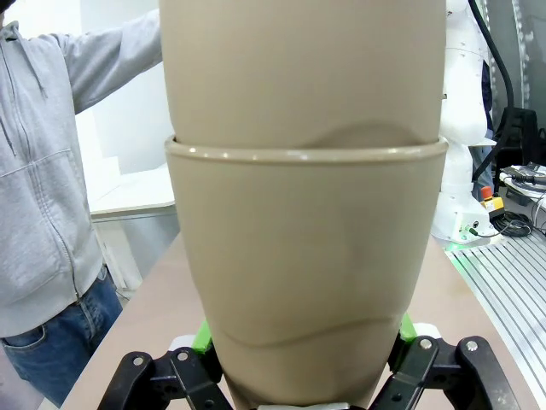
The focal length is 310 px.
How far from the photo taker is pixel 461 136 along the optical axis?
2.168 feet

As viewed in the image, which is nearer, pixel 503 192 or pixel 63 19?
pixel 503 192

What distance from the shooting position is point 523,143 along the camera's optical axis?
6.816 ft

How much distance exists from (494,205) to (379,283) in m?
1.051

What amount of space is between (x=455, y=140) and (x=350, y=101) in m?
0.800

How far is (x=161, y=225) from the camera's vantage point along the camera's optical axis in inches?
99.48

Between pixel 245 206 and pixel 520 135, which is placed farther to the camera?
pixel 520 135

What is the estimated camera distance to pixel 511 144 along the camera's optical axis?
7.105ft

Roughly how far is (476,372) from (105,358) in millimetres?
482

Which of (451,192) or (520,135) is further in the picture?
(520,135)

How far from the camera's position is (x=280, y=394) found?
0.265 ft

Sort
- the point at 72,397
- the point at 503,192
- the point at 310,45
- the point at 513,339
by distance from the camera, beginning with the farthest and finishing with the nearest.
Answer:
1. the point at 503,192
2. the point at 513,339
3. the point at 72,397
4. the point at 310,45

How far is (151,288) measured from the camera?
560mm

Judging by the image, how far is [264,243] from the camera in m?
0.060

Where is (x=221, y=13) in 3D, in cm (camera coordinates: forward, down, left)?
(4.4, -3.3, 0.9)

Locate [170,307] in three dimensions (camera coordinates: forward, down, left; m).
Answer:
(0.498, 0.168, 0.180)

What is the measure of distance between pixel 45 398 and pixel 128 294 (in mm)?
1116

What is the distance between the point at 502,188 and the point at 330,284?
139.0 cm

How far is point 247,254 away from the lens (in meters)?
0.062

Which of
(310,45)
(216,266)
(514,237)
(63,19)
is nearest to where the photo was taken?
(310,45)

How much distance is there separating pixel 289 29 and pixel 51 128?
1.833 ft

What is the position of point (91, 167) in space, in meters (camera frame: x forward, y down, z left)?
(1.292, -0.204, 0.869)

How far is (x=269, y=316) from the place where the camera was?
0.224 ft
